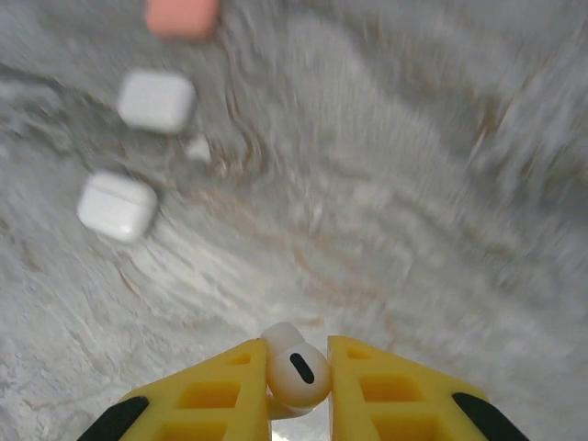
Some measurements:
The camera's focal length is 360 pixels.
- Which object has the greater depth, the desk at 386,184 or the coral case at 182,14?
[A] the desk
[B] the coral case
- B
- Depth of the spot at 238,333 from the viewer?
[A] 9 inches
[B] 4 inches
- A
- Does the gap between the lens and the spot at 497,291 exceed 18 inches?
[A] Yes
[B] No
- B
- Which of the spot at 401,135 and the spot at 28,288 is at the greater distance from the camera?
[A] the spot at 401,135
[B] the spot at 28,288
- B
